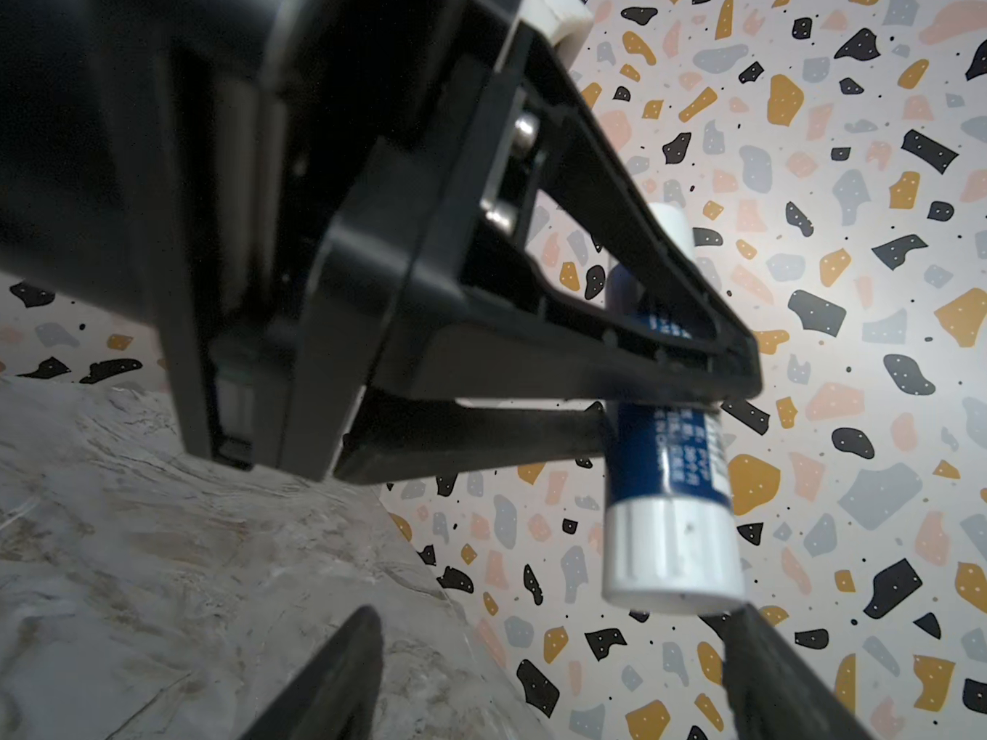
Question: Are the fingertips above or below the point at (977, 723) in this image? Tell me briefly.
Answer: In the image, the fingertips are above the point at (977, 723).

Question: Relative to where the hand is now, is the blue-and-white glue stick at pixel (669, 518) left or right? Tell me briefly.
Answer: Hmm, right.

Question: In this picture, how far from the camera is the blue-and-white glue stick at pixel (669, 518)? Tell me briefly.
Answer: Somewhere near 8.6 centimeters.

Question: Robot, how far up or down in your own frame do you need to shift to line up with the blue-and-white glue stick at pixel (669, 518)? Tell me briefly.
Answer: Around 2.4 centimeters up, I think.

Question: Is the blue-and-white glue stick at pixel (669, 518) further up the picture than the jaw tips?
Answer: Yes.

